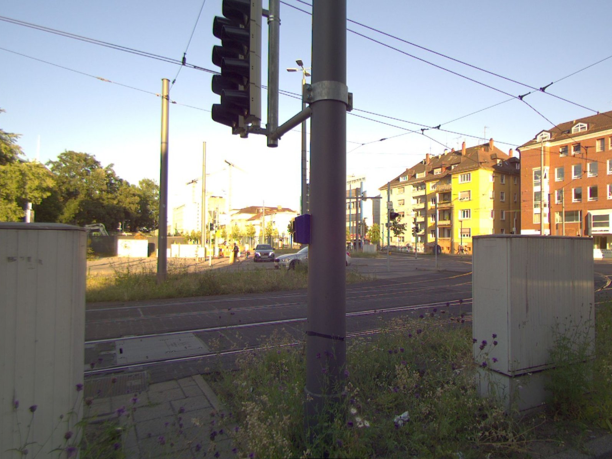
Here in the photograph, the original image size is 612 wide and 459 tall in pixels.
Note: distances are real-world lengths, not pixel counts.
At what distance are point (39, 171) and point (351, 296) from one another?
5245 centimetres

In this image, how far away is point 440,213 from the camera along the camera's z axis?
76.2 metres

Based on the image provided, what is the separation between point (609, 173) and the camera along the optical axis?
49396 millimetres

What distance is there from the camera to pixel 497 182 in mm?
68680

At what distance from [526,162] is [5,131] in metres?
75.3

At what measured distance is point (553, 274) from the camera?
3.16 m

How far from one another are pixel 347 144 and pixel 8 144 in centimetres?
6212

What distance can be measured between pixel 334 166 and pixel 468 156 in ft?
245

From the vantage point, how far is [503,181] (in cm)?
6943

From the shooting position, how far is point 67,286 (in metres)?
10.7

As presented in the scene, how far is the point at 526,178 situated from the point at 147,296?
63257 mm

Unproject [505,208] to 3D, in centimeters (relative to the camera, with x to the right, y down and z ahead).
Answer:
(3764, -380, 6961)

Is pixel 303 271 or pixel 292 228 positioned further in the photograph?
pixel 303 271

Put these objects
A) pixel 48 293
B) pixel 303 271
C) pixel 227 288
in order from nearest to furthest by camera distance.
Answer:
pixel 48 293 → pixel 227 288 → pixel 303 271

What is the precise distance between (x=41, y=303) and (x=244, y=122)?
305 inches

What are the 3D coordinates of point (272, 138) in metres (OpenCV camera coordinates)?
(-0.32, -0.83, 3.59)

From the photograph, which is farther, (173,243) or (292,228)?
(173,243)

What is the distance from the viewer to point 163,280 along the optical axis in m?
10.5

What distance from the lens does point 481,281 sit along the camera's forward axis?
3.12m

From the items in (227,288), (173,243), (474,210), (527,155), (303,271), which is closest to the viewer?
(227,288)

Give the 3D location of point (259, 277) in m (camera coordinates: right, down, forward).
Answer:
(-1.66, 1.65, 13.66)

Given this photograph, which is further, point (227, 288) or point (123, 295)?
point (227, 288)

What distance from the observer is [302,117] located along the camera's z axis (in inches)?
105
